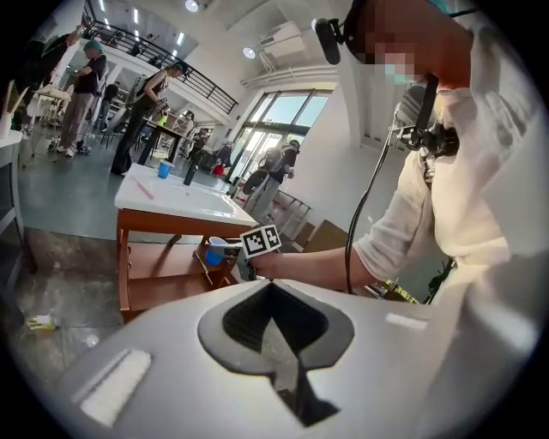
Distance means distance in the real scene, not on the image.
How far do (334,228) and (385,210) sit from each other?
1.01 m

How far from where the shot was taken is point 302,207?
92.84 inches

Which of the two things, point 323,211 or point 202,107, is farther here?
point 202,107

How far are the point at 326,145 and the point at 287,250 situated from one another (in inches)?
94.83

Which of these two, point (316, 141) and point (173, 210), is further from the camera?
point (316, 141)

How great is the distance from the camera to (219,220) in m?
0.52

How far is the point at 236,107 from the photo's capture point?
15.690ft

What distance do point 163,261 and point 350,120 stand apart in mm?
2833

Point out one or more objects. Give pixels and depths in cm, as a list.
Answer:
- cup [213, 256]: 37.1 cm

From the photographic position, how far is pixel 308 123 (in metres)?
3.22

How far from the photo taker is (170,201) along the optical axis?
0.38m

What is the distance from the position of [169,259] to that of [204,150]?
5.77 m

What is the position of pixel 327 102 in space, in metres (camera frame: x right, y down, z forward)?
(1.462, -3.015, 2.583)

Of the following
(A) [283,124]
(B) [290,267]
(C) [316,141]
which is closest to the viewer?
(B) [290,267]

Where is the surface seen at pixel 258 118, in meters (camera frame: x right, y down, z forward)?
(-0.508, -3.866, 4.364)

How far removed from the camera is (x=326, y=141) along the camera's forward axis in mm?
2548

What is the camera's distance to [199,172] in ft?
12.01

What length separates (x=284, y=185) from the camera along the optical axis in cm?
299.3
